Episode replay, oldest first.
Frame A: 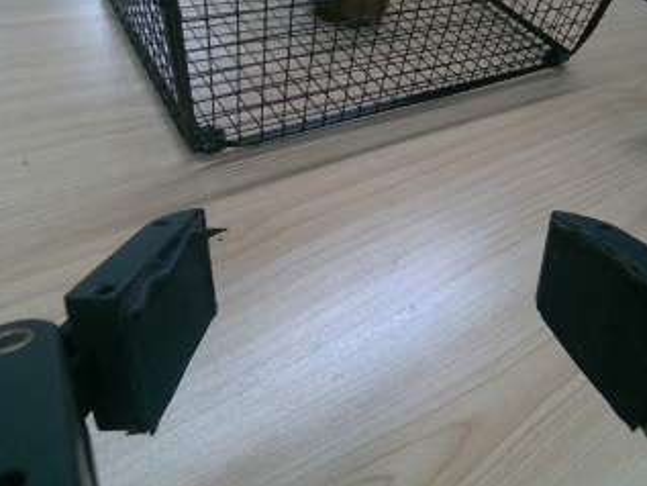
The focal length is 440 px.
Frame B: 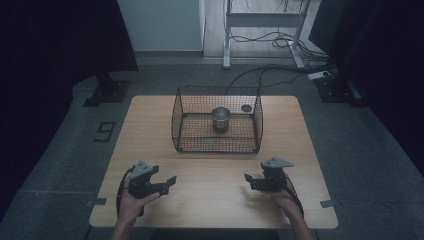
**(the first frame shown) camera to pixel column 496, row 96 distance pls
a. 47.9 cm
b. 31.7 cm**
b. 31.7 cm

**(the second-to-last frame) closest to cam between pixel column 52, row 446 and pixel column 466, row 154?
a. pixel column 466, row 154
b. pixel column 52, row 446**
b. pixel column 52, row 446

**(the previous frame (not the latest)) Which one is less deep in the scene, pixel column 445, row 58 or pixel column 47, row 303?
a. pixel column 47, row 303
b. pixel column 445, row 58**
a. pixel column 47, row 303

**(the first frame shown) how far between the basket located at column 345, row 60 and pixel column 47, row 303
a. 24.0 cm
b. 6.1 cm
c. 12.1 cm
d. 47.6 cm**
a. 24.0 cm

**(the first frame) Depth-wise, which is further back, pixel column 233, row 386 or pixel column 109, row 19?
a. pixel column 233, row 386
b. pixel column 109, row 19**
b. pixel column 109, row 19

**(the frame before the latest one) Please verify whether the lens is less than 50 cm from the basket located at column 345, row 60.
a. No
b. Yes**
b. Yes

